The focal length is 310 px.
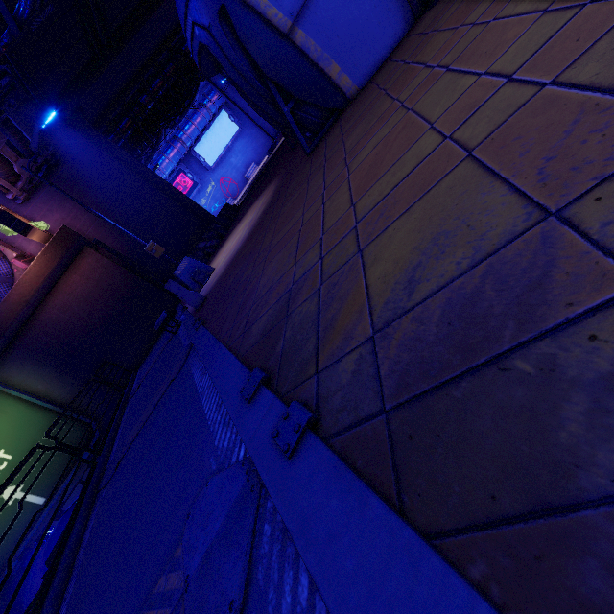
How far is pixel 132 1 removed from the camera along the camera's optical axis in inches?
627

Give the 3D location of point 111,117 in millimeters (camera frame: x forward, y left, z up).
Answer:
(19094, 12142, 11784)

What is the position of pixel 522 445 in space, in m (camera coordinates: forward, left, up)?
(0.83, -0.58, -0.37)

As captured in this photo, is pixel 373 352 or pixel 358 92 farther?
pixel 358 92

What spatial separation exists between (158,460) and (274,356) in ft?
8.50

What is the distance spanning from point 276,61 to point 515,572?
26.1 ft

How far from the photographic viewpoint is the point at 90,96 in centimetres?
1652

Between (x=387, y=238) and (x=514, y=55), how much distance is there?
1486mm

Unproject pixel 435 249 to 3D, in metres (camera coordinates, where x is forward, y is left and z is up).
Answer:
(1.59, -0.66, 0.30)

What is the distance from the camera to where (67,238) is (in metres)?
13.2

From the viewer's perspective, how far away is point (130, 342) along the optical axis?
48.5ft

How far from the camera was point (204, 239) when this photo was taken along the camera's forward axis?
1634cm

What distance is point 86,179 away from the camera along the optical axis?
16156 mm

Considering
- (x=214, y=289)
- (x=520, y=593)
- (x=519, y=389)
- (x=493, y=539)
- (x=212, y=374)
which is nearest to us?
(x=520, y=593)

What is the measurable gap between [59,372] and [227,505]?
15840 mm

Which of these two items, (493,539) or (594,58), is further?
(594,58)

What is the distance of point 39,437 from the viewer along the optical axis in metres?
13.0

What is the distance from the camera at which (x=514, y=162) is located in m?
1.47

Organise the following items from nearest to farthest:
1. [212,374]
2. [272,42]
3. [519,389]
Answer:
[519,389] < [212,374] < [272,42]

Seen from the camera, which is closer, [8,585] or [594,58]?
[594,58]

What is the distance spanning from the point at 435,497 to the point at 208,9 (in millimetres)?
8700

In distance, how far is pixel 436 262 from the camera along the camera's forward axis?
1.52m

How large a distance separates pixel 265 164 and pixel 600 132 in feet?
92.5
